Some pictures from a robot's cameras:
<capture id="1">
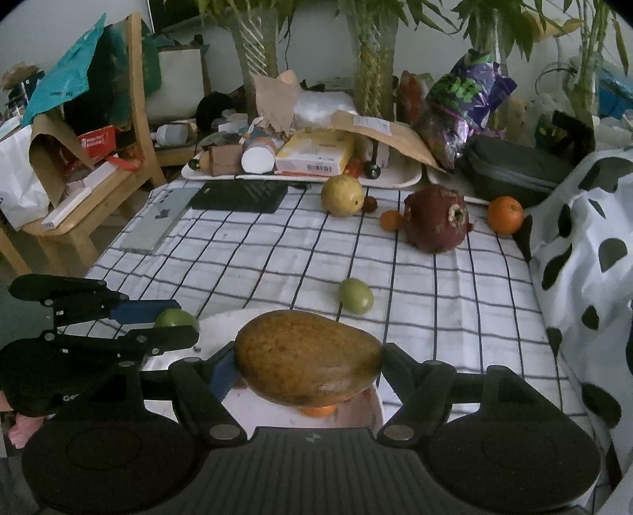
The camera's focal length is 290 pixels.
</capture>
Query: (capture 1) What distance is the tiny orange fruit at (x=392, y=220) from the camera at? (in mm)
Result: 340 mm
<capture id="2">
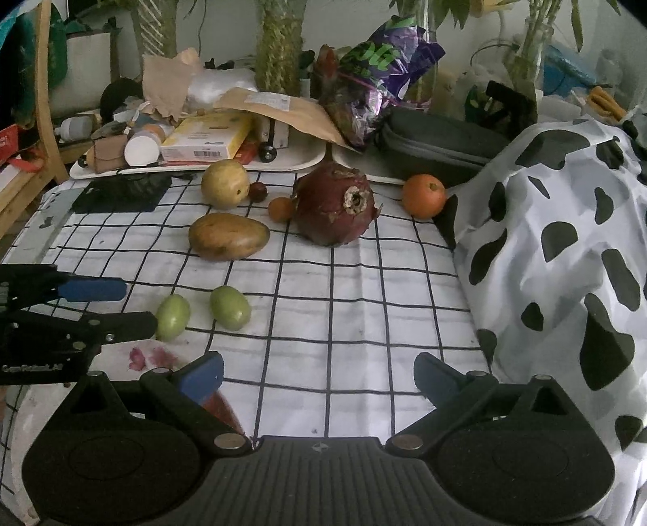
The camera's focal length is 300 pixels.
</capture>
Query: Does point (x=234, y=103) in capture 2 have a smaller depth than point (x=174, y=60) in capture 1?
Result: yes
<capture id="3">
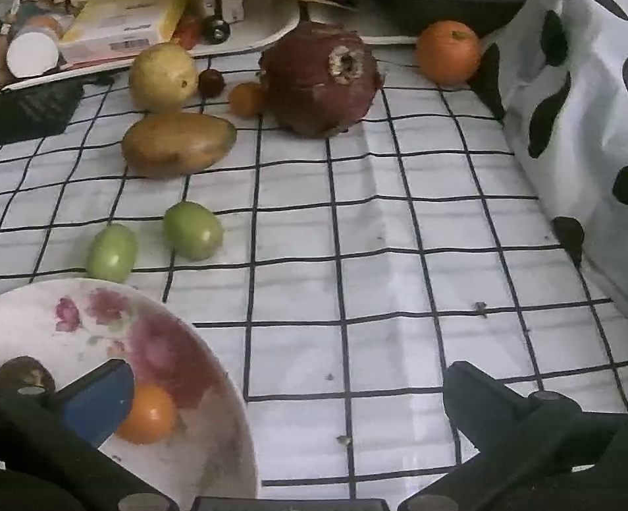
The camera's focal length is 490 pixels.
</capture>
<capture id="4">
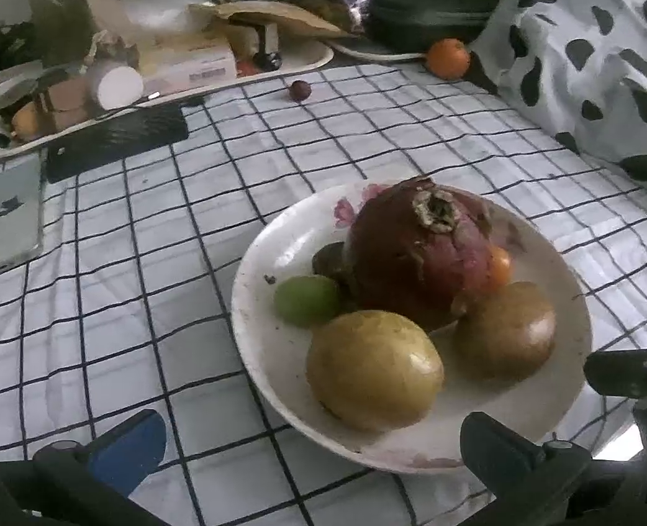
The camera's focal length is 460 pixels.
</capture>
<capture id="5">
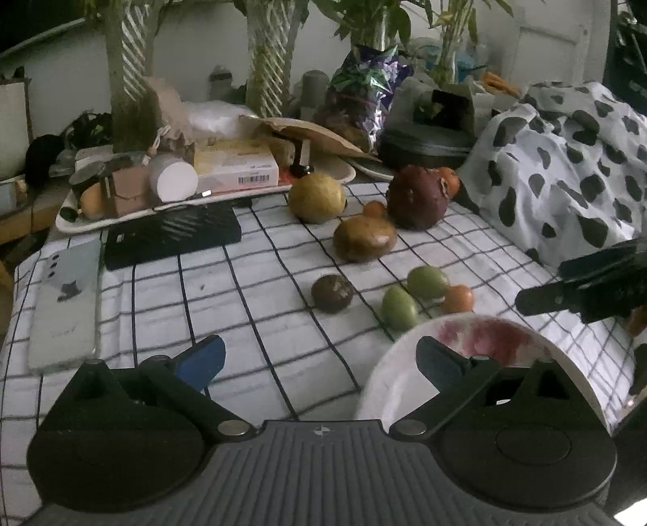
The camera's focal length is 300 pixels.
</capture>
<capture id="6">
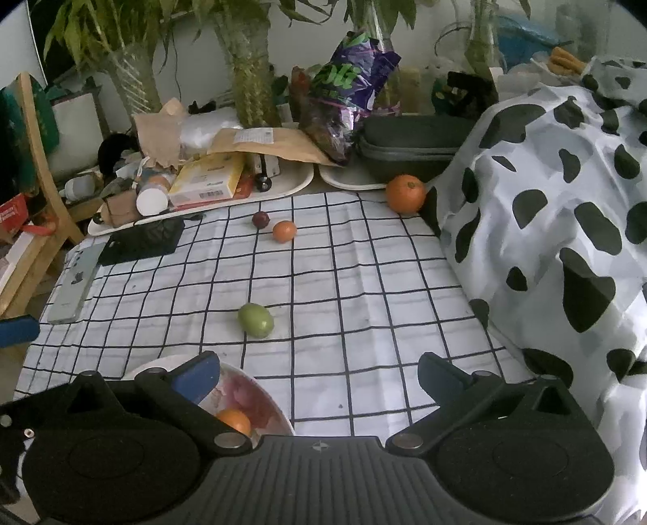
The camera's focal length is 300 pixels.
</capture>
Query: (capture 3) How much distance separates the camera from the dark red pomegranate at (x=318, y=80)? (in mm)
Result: 282 mm
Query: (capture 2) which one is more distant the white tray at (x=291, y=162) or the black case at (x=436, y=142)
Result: the white tray
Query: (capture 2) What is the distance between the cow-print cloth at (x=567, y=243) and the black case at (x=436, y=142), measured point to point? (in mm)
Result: 181 mm
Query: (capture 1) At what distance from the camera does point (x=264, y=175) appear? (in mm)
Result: 436 mm
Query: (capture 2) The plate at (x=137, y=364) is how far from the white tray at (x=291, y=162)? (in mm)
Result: 302 mm
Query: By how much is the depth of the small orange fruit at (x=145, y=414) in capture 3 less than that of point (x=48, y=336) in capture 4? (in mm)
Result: 69 mm
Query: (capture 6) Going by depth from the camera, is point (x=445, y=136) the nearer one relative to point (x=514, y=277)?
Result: no
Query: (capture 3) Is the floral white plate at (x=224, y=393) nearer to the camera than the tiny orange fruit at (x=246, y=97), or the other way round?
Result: the floral white plate
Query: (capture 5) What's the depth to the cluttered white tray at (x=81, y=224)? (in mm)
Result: 264 mm
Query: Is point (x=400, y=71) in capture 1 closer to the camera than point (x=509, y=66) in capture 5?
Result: yes
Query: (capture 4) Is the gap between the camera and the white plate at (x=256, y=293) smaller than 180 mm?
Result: no
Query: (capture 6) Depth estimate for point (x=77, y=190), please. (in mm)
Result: 686 mm
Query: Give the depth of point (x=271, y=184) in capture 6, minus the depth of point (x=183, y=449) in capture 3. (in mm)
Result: 234 mm
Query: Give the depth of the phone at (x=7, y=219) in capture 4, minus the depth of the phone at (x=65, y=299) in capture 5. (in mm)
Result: 137 mm
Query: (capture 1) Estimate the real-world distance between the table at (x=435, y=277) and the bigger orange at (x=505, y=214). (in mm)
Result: 135 mm
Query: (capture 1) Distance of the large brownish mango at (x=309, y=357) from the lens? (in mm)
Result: 111 mm
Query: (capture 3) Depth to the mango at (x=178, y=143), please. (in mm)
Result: 287 mm
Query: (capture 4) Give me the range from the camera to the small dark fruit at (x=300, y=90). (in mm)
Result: 451 mm
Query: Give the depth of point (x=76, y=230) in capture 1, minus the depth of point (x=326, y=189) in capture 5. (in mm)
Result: 248 mm
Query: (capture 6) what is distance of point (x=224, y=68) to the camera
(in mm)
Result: 774 mm
